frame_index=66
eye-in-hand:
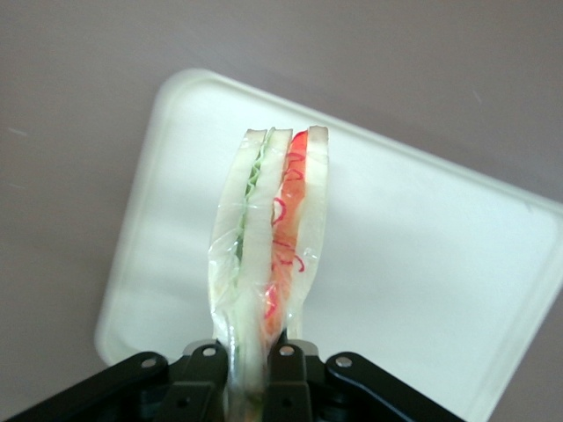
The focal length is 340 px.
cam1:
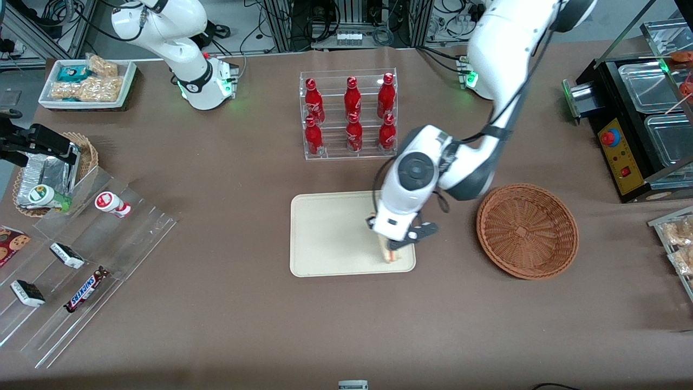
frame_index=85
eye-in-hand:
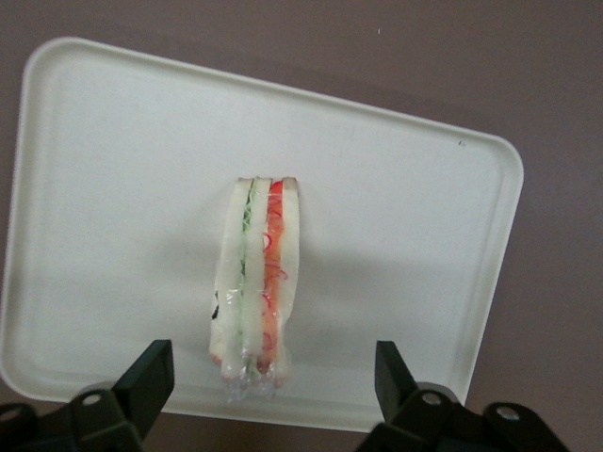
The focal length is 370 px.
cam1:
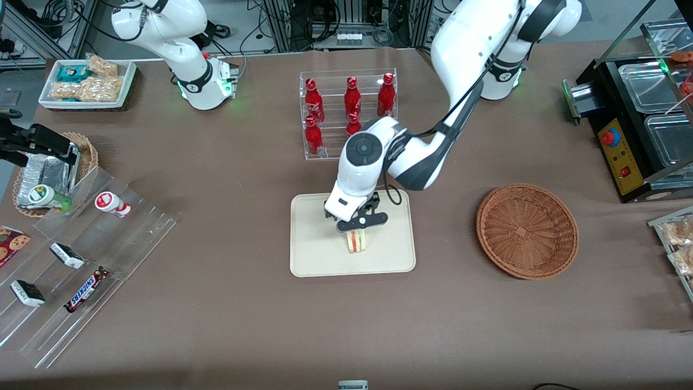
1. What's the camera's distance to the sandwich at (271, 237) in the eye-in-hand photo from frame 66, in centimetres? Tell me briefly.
Around 13.0 centimetres.
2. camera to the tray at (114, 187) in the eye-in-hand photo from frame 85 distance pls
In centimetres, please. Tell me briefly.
Somewhere near 26.8 centimetres.
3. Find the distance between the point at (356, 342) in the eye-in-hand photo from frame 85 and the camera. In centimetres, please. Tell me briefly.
It's 30.9 centimetres away.
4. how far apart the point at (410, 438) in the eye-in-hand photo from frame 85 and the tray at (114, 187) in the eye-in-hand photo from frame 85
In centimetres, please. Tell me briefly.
Estimated: 26.0 centimetres.
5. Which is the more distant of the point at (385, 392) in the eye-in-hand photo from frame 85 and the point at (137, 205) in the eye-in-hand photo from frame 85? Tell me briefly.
That's the point at (137, 205) in the eye-in-hand photo from frame 85.
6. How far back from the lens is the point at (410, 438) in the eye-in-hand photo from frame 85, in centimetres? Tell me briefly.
8.3 centimetres, roughly.
